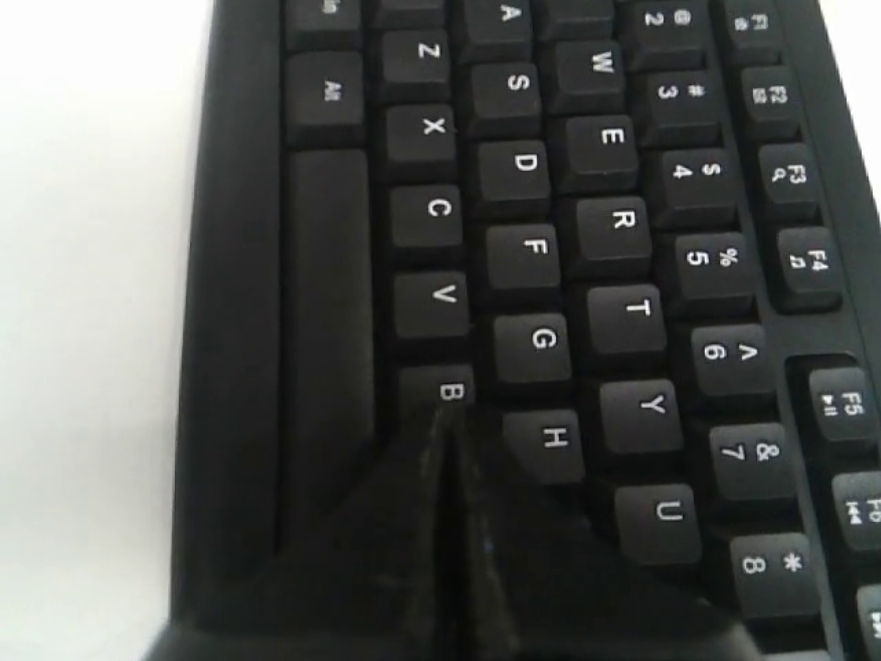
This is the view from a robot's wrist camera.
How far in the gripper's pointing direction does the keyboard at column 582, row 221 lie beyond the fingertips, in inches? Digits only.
1.3
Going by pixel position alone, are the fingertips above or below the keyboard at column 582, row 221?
below
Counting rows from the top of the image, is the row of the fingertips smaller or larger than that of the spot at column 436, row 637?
smaller
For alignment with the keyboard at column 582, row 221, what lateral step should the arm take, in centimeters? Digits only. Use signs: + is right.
2.8
